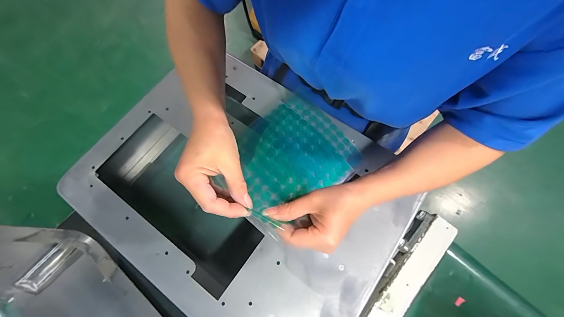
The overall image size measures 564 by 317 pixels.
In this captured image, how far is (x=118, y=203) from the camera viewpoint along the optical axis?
0.37 m

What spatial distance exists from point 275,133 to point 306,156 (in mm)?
53

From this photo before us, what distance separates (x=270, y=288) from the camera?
32.7 centimetres

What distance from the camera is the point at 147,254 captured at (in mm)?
345

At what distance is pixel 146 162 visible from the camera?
504 mm

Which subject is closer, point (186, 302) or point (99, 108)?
point (186, 302)

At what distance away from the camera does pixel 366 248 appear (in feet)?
1.11

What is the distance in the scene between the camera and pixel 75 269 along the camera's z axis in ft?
1.54

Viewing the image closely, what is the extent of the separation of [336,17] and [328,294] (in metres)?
0.31

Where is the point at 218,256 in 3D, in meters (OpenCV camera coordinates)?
(-0.118, 0.183, 0.469)

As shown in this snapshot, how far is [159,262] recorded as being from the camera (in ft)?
1.11

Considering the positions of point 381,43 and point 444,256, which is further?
point 444,256

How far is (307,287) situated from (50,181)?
148.2 cm

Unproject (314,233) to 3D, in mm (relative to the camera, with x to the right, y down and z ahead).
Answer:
(31, 72, 241)

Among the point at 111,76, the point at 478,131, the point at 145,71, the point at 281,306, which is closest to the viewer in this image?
the point at 478,131

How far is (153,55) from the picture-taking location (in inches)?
64.90

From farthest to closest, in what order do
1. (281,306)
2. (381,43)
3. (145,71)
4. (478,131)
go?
(145,71) → (281,306) → (478,131) → (381,43)

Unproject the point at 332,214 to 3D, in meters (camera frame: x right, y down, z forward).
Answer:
(0.049, 0.054, 0.245)

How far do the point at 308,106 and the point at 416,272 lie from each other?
0.35m

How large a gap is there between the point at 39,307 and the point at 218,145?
1.532ft

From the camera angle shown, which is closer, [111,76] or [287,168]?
[287,168]

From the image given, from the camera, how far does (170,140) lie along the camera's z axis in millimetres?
522

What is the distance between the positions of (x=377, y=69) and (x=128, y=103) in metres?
1.64
